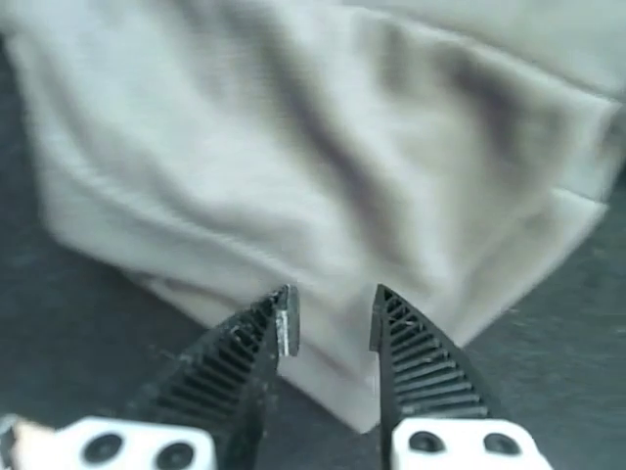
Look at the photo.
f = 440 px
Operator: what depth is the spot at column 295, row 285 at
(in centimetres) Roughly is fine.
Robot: 14
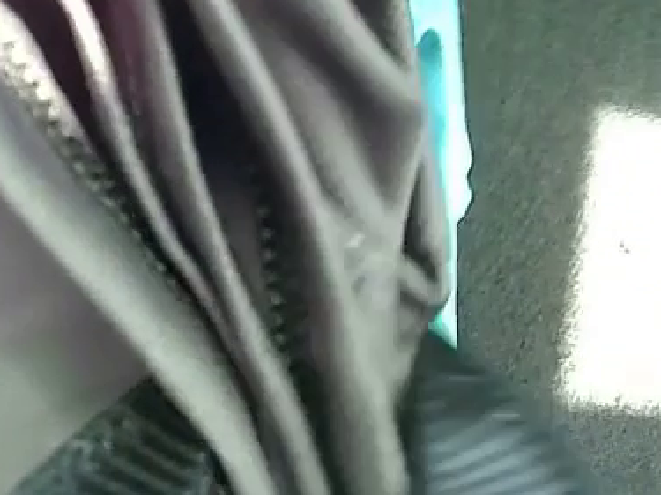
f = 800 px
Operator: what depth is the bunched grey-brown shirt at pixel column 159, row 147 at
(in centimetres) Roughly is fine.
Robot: 11
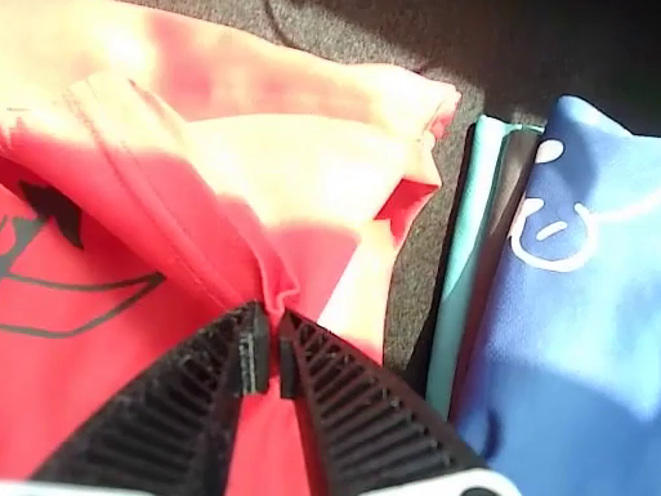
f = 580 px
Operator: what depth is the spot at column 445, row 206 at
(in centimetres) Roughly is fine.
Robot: 26
